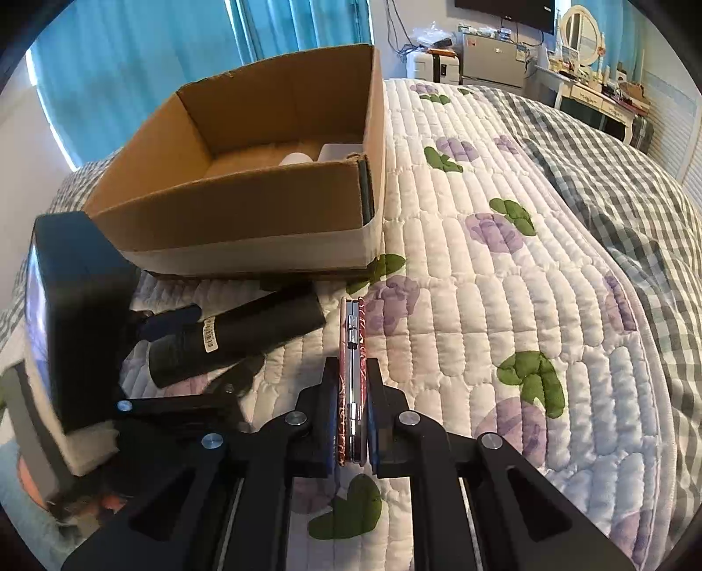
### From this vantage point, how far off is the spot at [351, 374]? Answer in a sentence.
The camera's distance to the spot at [351, 374] comes out to 3.9 inches.

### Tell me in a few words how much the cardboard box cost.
Can't tell from the photo.

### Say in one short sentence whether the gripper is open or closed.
The gripper is closed on a thin object.

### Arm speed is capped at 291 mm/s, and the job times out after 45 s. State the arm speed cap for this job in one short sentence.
The arm speed is capped at 291 mm/s.

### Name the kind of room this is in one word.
Bedroom

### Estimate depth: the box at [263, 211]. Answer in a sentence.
In camera coordinates, the box at [263, 211] has a depth of 4.7 inches.

